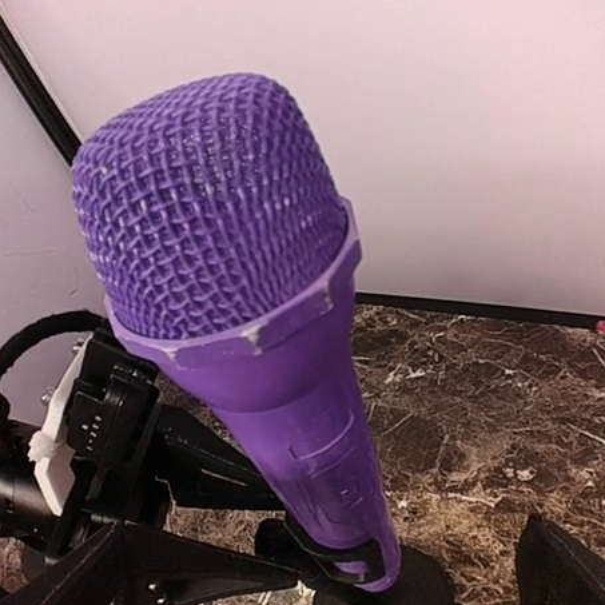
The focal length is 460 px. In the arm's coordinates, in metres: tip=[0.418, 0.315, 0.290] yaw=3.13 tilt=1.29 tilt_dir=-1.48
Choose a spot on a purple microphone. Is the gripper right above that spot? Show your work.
Purple microphone: at (221, 230)
Spot straight below the gripper: below the image
Gap right in the image ≈ 0.010 m
Gap up in the image ≈ 0.022 m
Image right, in the arm's axes = (cos(yaw), sin(yaw)) = (cos(3.13), sin(3.13)) = (-1.000, 0.012)
Image up, in the arm's axes = (-sin(yaw), cos(yaw)) = (-0.012, -1.000)
Move = gap right × image right + gap up × image up = 0.010 × (-1.000, 0.012) + 0.022 × (-0.012, -1.000) = (-0.010, -0.022) m
Target = tip + move = (0.418, 0.315) + (-0.010, -0.022) = (0.408, 0.293) m
Length of the move = √((-0.010)² + (-0.022)²) = 0.024 m
Lined up (within 0.02 m)? 0.024 ≥ 0.02, so no
